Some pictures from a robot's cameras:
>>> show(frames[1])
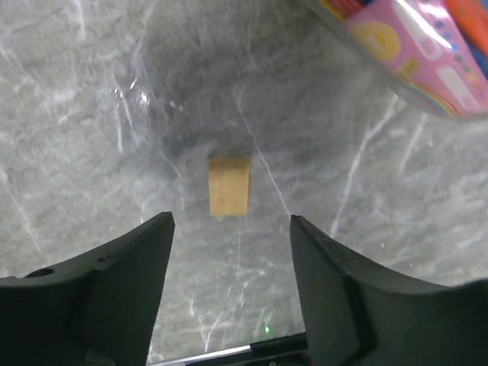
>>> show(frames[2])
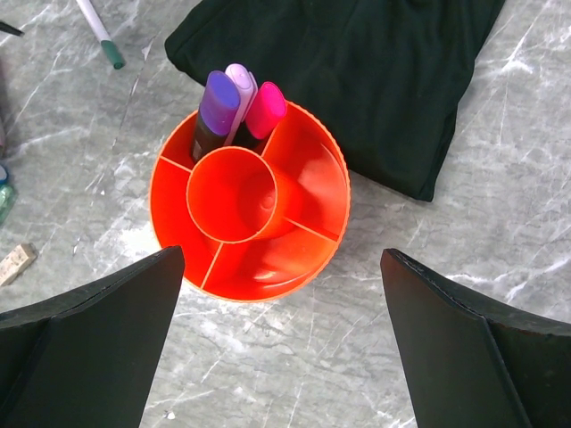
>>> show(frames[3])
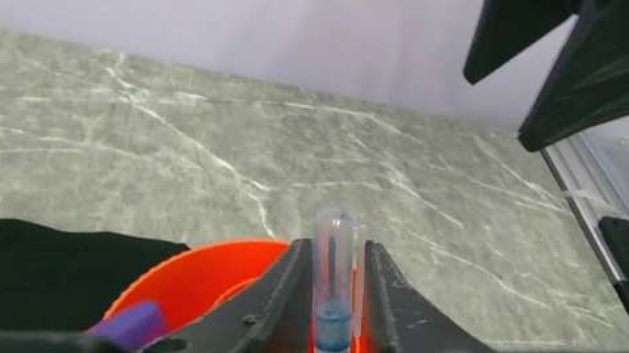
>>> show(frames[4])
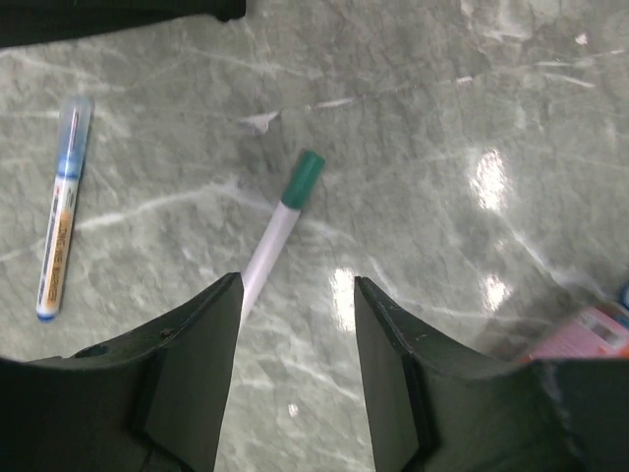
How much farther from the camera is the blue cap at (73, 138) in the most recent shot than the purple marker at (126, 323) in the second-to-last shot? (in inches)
1.9 in
